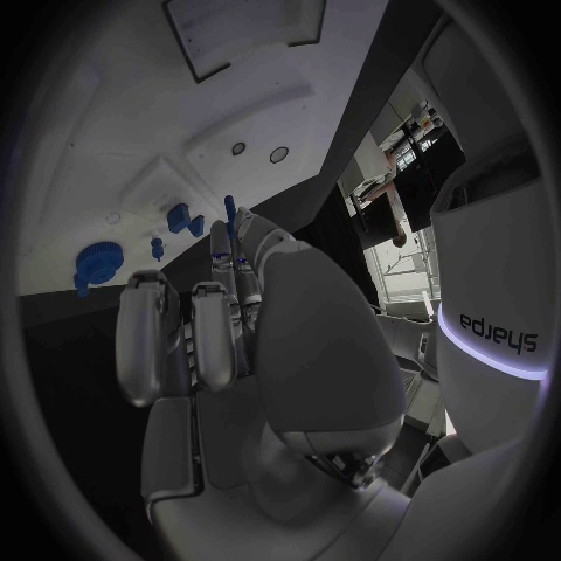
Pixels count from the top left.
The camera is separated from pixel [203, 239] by 0.266 metres.
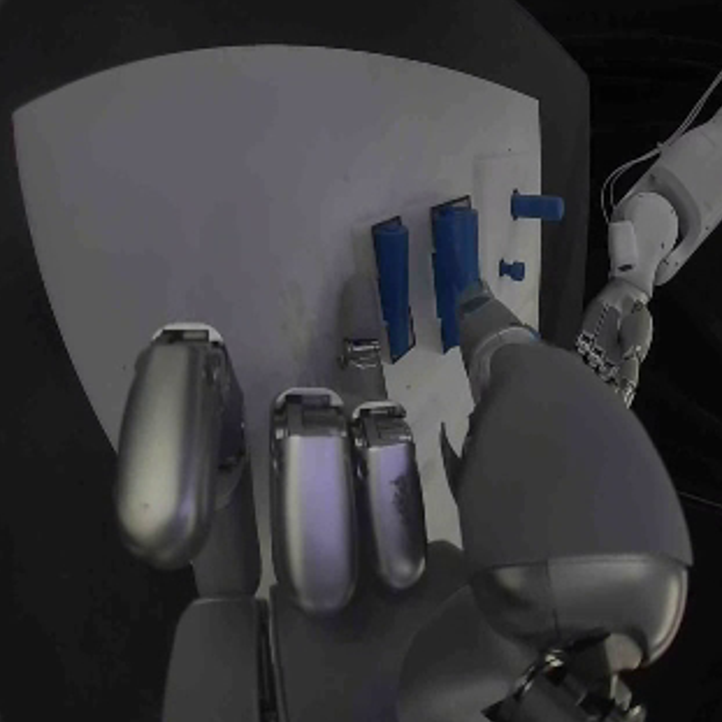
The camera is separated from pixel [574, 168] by 0.391 metres.
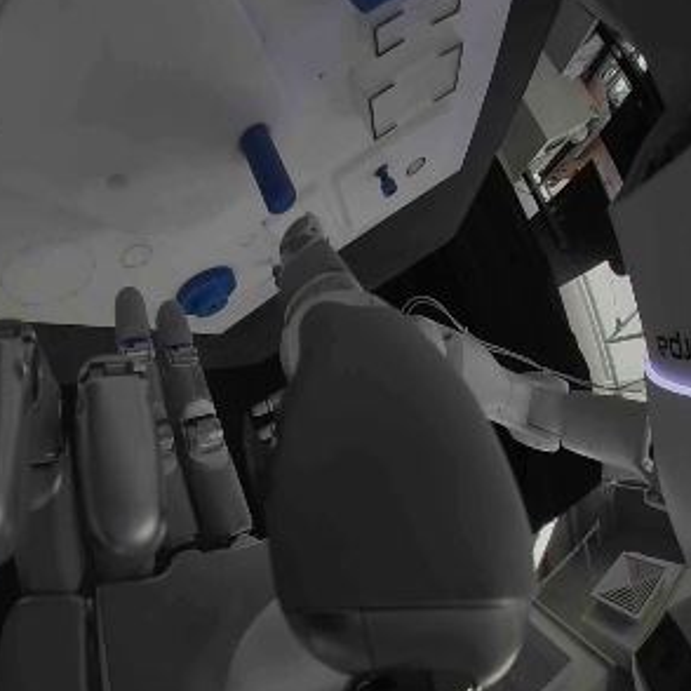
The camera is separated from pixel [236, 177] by 0.165 metres.
